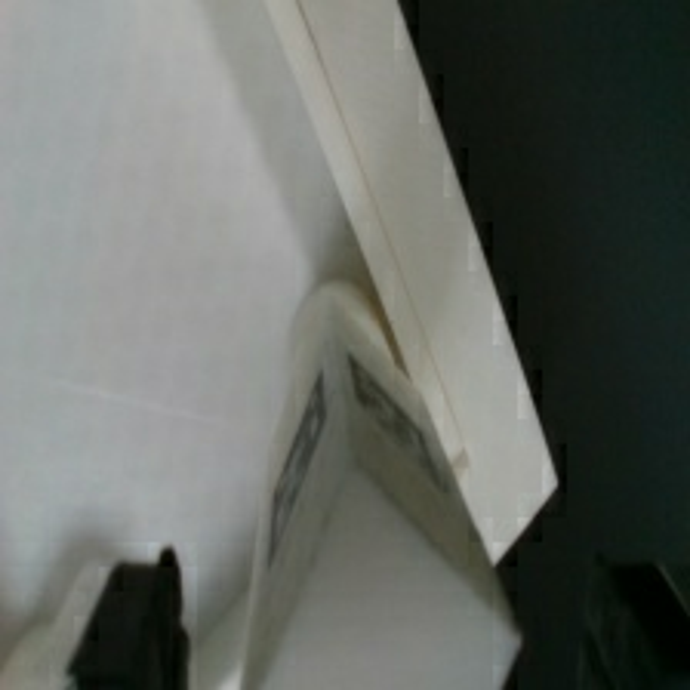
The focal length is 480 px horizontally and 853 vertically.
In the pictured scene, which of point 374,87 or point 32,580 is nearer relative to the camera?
point 374,87

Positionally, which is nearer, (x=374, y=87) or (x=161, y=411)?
(x=374, y=87)

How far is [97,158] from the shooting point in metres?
0.148

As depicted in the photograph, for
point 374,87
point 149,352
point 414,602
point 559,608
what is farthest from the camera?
point 559,608

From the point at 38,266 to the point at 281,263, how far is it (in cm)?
7.4

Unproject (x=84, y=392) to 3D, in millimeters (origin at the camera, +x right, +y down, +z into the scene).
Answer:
(-86, 10, 158)

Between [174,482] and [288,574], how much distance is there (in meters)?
0.102

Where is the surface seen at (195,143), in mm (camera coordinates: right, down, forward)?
(-48, -34, 150)

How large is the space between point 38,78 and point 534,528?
0.184 m

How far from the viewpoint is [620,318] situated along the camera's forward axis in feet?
0.569

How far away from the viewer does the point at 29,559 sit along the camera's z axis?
16.4 centimetres

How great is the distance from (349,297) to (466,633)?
8.9 cm

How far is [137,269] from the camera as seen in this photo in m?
0.154

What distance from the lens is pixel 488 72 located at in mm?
157

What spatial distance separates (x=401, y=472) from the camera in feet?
0.259

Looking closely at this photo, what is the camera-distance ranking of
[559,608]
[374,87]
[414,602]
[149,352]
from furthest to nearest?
1. [559,608]
2. [149,352]
3. [374,87]
4. [414,602]

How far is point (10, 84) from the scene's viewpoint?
143 mm

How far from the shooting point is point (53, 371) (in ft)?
0.511

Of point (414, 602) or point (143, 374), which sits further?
point (143, 374)

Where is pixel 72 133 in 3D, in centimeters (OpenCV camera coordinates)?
(-8.3, -3.5, 14.7)

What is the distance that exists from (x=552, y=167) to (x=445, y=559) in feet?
0.388

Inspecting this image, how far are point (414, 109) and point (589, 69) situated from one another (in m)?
0.071

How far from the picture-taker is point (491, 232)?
164mm
